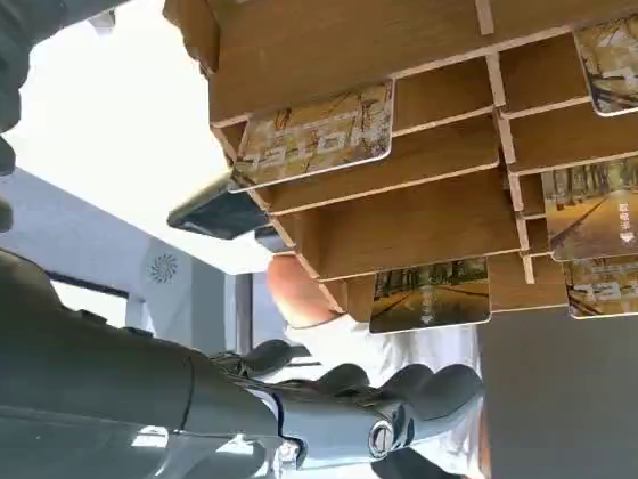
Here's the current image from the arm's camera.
Query: I need the length of the card at (432, 295).
Result: 5.2 cm.
Query: So how far away from us is the card at (432, 295) in this picture?
Result: 22.1 cm.
